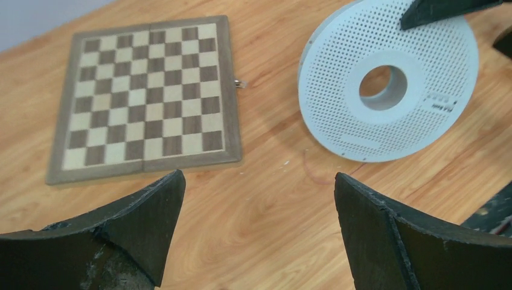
Query: Determine whether the chessboard is narrower than 14 cm. Write 1 for yes and 0 for no.
Result: 0
Query: How far does the camera sit from the chessboard? Tell me briefly.
Result: 40.4 cm from the camera.
Query: Please give distance of the spool @ 375,128 from the chessboard @ 148,120. Tell me briefly.
Result: ~33.0 cm
